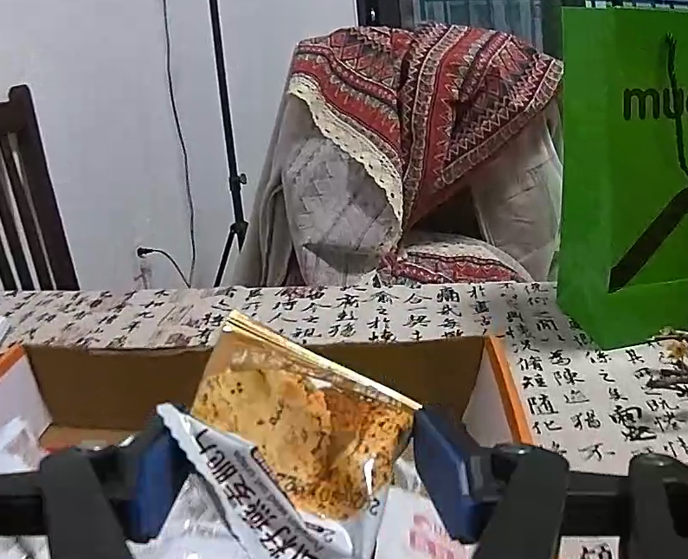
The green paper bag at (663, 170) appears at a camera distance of 17.7 in.
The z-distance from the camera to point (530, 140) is 44.0 in.
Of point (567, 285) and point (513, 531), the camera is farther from point (567, 285).
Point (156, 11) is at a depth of 68.9 in.
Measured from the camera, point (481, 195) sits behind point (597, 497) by 43.6 in.
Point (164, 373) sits 16.5 in from the camera.
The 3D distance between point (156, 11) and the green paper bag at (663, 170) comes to 66.4 in.
